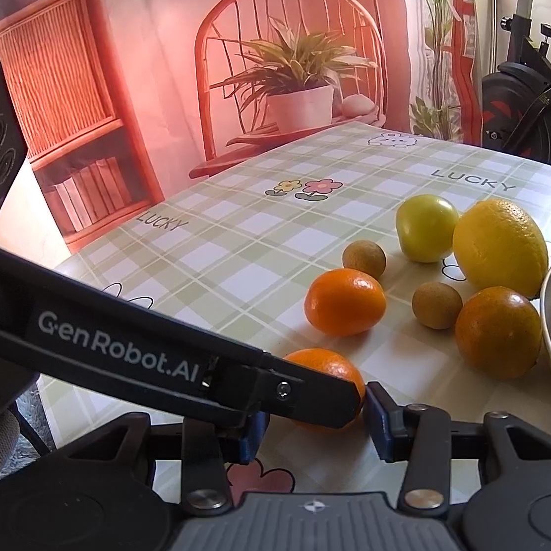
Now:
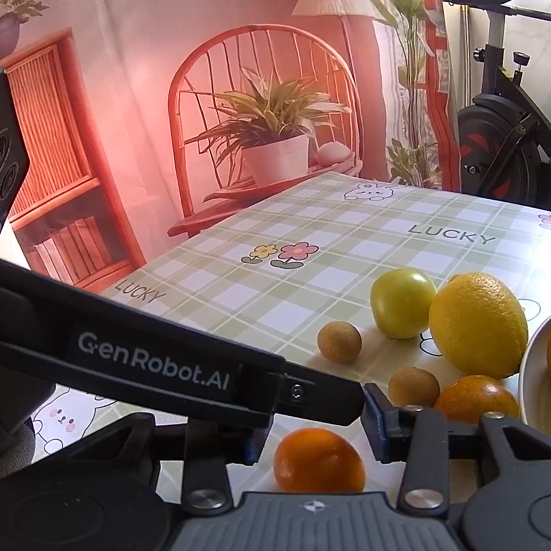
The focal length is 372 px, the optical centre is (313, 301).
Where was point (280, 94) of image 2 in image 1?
[307, 45]
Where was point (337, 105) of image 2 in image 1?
[363, 60]
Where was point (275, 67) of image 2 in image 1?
[302, 19]
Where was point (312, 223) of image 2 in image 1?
[336, 163]
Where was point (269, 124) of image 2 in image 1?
[294, 73]
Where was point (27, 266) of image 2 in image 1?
[46, 205]
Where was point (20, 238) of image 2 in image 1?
[40, 178]
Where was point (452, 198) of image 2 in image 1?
[474, 150]
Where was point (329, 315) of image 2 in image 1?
[353, 239]
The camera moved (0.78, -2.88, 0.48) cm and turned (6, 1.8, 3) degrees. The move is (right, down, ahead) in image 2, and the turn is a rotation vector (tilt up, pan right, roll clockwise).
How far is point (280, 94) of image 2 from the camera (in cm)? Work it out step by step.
Same point in image 1: (307, 45)
Lens distortion: too large to triangulate
Estimated depth ≈ 64.3 cm
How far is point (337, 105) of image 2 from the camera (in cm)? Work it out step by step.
Same point in image 1: (363, 60)
Lens distortion: too large to triangulate
Estimated depth ≈ 70.7 cm
